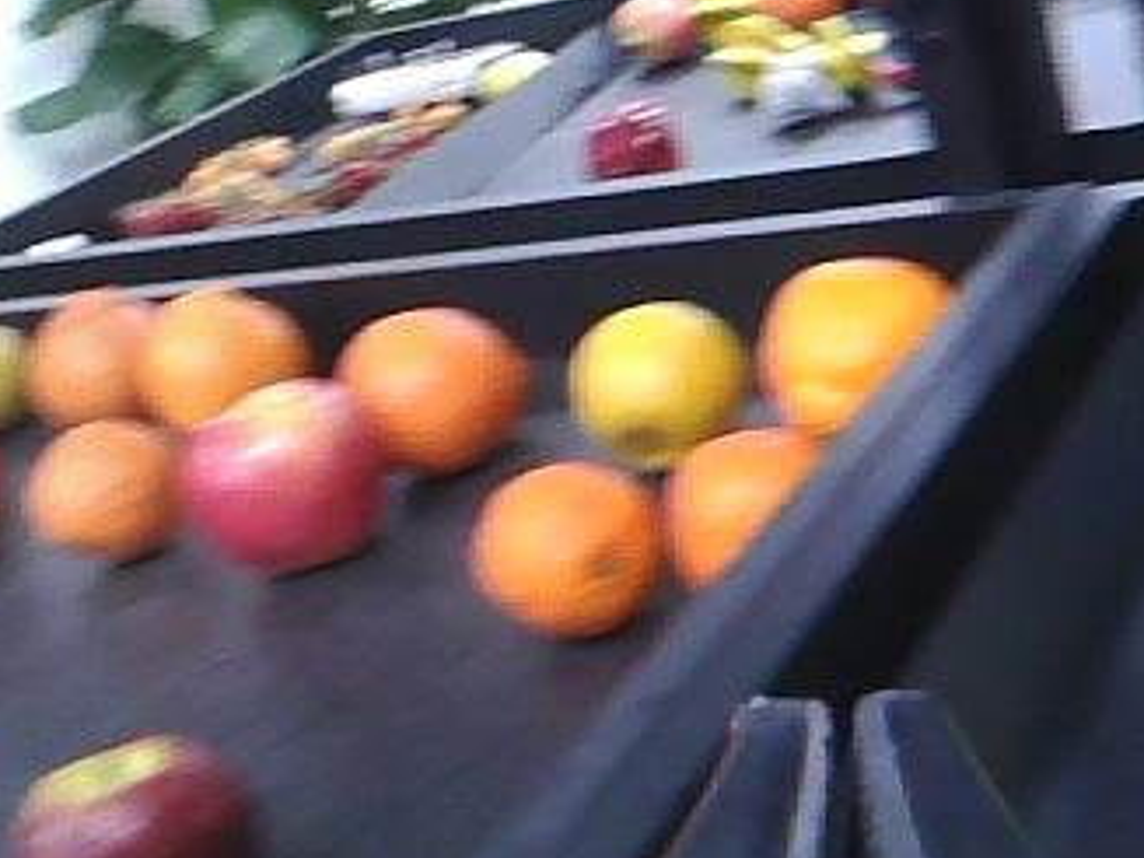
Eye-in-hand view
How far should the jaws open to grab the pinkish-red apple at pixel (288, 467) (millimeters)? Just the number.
94
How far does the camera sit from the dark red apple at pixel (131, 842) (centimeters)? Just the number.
56.4
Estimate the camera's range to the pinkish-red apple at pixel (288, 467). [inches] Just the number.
33.5
